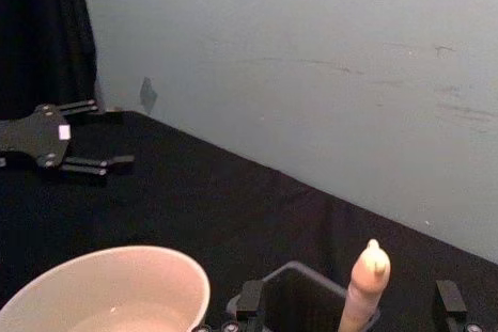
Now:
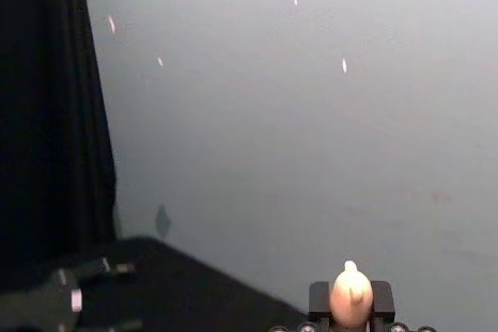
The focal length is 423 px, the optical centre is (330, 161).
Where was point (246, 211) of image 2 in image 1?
[236, 78]
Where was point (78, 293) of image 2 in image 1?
[66, 125]
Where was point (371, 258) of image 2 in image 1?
[365, 119]
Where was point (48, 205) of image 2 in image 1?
[25, 75]
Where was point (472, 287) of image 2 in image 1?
[466, 143]
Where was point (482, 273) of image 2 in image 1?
[477, 128]
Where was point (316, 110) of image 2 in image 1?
out of view
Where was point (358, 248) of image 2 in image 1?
[352, 109]
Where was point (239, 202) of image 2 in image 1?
[229, 68]
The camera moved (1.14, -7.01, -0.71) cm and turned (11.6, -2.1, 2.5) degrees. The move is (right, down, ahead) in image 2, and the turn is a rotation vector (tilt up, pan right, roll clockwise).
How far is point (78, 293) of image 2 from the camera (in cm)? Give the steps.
Same point in image 1: (66, 125)
Lens distortion: small
Corrected for the turn = (66, 125) rotated by (-11.6, 2.1, -2.5) degrees = (86, 222)
Shift in y = 222 - 293 = -71 px
Pixels from centre = 222 - 161 = 61 px
Depth = (focal length * move down - pixels from centre * move ahead) / shift = (423 * (-7.01) - 61 * (-0.71)) / (-71) = (-2965.23 - (-43.31)) / (-71) = -2921.92 / (-71) = 41.2 cm
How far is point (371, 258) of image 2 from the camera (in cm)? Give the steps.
Same point in image 1: (365, 119)
Lens distortion: small
Corrected for the turn = (365, 119) rotated by (-11.6, 2.1, -2.5) degrees = (381, 203)
Shift in y = 203 - 258 = -55 px
Pixels from centre = 203 - 161 = 42 px
Depth = (focal length * move down - pixels from centre * move ahead) / shift = (423 * (-7.01) - 42 * (-0.71)) / (-55) = (-2965.23 - (-29.82)) / (-55) = -2935.41 / (-55) = 53.4 cm
